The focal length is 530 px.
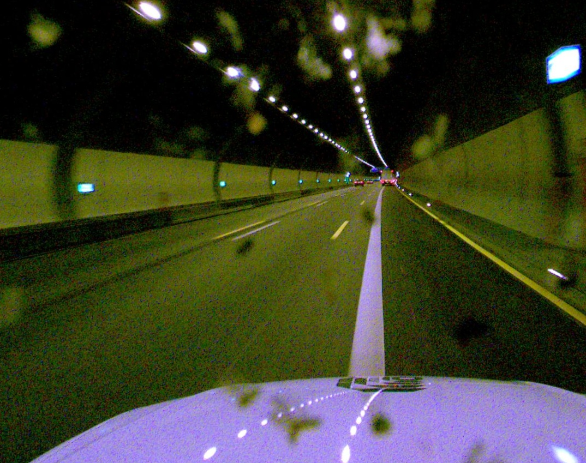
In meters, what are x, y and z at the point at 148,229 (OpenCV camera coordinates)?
(-4.45, -0.13, 17.91)

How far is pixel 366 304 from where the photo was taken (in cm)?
683

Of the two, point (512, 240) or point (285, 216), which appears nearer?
point (512, 240)

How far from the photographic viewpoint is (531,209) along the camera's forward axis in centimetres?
1243

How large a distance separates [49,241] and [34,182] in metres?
6.69

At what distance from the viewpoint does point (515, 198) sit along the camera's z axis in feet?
46.7

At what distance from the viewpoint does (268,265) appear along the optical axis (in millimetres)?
9830

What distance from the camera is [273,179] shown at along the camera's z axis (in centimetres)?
6356

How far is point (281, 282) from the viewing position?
8.21 m

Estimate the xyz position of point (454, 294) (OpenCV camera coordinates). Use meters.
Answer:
(2.12, 0.81, 6.73)

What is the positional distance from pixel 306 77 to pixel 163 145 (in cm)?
976

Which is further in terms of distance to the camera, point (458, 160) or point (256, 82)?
point (256, 82)

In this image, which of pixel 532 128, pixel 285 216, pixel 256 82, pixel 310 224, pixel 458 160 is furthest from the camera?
pixel 256 82

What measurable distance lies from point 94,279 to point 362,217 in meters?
13.3

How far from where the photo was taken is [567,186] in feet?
32.7

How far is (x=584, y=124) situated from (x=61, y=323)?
29.0 ft

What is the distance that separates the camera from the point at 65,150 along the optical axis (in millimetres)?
22770

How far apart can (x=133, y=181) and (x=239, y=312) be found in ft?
79.3

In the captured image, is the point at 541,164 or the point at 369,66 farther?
the point at 369,66

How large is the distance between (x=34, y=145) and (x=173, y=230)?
6.98m

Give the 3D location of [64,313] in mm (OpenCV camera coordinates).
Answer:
(-2626, 918, 6917)

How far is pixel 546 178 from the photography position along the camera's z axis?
454 inches

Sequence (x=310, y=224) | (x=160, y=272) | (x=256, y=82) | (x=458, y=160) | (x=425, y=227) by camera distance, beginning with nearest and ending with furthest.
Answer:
(x=160, y=272) → (x=425, y=227) → (x=310, y=224) → (x=458, y=160) → (x=256, y=82)
